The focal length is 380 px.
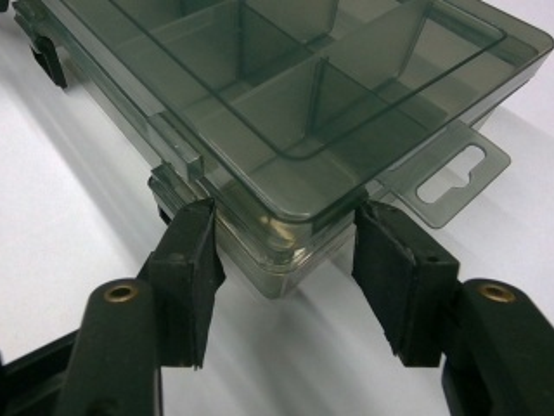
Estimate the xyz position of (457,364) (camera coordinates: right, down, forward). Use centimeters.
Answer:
(3.2, 2.8, 6.8)

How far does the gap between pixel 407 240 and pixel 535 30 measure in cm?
11.7

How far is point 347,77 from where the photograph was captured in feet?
0.386

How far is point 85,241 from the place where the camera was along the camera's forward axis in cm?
13.5

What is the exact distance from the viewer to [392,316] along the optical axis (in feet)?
0.263

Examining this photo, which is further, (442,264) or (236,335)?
(236,335)

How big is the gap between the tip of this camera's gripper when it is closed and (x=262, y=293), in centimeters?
2.8

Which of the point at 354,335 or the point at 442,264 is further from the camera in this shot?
the point at 354,335

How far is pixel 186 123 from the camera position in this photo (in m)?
0.095

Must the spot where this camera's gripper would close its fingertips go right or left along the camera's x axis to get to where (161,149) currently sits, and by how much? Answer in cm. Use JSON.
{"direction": "left", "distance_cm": 3.5}

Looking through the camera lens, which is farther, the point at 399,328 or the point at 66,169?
the point at 66,169

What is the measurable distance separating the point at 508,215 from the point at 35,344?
6.95 inches

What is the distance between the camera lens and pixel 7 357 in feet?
0.363

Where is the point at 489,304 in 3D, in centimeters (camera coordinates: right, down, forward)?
(3.5, 1.6, 6.5)

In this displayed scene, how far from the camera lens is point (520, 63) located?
13.6 centimetres

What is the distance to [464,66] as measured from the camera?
0.432 ft

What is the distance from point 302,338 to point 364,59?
108mm

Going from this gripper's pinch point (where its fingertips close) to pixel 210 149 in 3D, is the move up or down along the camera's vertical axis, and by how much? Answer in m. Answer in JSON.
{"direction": "up", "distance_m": 0.021}

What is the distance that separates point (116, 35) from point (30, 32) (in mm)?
56

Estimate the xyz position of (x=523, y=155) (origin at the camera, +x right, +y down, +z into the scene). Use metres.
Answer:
(0.109, -0.023, 0.172)

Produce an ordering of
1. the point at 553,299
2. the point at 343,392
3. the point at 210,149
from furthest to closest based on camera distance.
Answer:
the point at 553,299
the point at 343,392
the point at 210,149

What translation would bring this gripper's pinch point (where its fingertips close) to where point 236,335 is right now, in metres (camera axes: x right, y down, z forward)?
(-0.016, 0.035, 0.008)

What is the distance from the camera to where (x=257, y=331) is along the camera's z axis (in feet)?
0.401

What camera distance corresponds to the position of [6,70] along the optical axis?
181 mm

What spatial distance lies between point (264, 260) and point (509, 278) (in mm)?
97

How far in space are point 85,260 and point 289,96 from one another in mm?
91

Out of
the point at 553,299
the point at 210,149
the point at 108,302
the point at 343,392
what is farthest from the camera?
the point at 553,299
